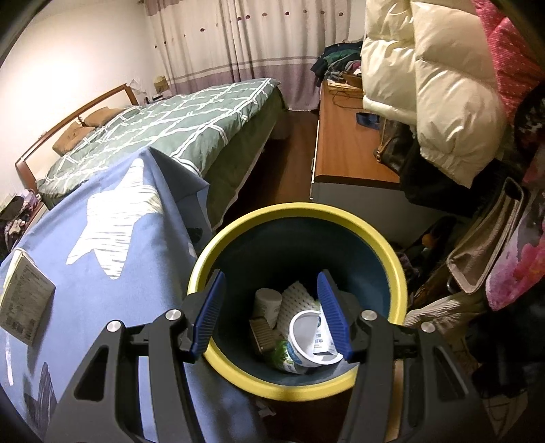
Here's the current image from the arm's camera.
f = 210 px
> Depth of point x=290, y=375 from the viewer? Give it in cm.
~25.7 centimeters
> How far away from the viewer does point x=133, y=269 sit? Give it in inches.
~6.9 inches
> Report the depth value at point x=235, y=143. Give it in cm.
~103.8 centimeters
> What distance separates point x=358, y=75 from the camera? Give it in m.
~1.210 meters
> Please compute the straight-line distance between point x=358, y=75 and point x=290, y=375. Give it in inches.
~70.3 inches
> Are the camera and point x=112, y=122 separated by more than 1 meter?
yes
